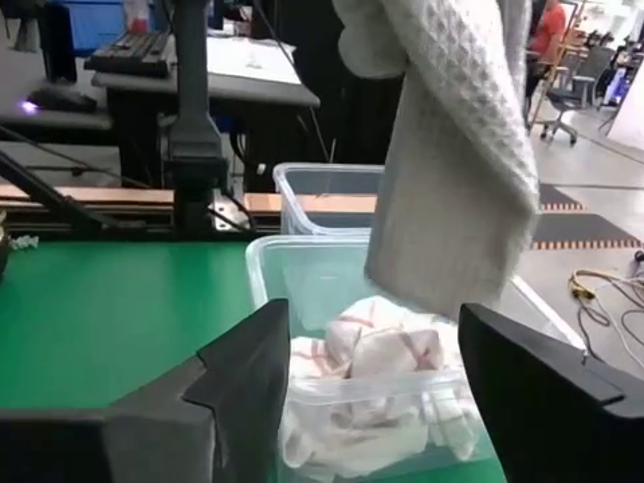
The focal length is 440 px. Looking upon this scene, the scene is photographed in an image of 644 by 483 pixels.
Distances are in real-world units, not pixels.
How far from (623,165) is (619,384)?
5.690 m

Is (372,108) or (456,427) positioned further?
(372,108)

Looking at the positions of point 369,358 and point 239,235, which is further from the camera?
point 239,235

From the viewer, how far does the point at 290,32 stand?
201.7 cm

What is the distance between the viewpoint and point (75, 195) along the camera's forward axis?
720mm

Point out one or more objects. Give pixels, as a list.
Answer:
- basket [267,274]

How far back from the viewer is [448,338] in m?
0.309

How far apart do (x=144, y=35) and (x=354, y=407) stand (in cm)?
115.1

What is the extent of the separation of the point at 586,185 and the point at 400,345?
4.315 metres

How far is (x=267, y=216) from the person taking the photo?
732mm

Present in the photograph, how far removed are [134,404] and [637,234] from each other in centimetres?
378.3

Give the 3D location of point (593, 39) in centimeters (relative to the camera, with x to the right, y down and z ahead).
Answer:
(302.2, -224.7, 470.9)

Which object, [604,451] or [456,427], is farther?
[456,427]

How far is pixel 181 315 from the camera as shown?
516 millimetres

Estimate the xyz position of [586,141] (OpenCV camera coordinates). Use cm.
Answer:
(319.2, -120.4, 511.2)

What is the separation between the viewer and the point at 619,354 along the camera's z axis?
1.906 meters

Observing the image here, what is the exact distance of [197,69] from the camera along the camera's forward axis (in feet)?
1.890

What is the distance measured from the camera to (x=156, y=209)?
2.284 ft
